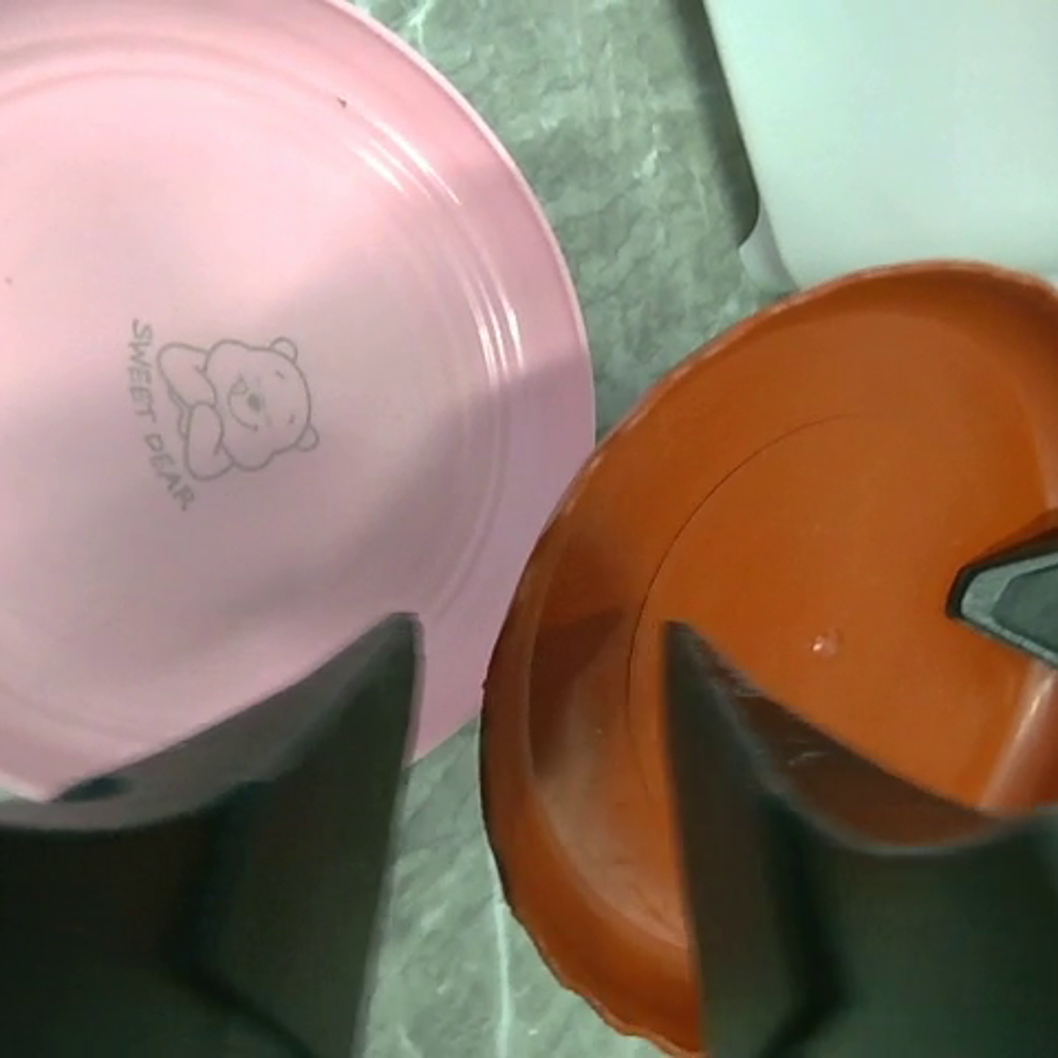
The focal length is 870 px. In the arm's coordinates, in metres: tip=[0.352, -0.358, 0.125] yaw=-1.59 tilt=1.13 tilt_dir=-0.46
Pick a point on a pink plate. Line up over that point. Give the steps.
Pink plate: at (159, 375)
Where the gripper would land: (534, 636)
Error right in the image ≈ -0.037 m
Error up in the image ≈ 0.058 m
Image right, in the arm's axes = (cos(yaw), sin(yaw)) = (cos(-1.59), sin(-1.59)) = (-0.019, -1.000)
Image up, in the arm's axes = (-sin(yaw), cos(yaw)) = (1.000, -0.019)
Move = error right × image right + error up × image up = -0.037 × (-0.019, -1.000) + 0.058 × (1.000, -0.019) = (0.059, 0.036) m
Goal = tip + move = (0.352, -0.358) + (0.059, 0.036) = (0.411, -0.322) m
Length of the move = √(0.059² + 0.036²) = 0.069 m
Lined up before the move (within 0.02 m)? 0.069 ≥ 0.02, so no
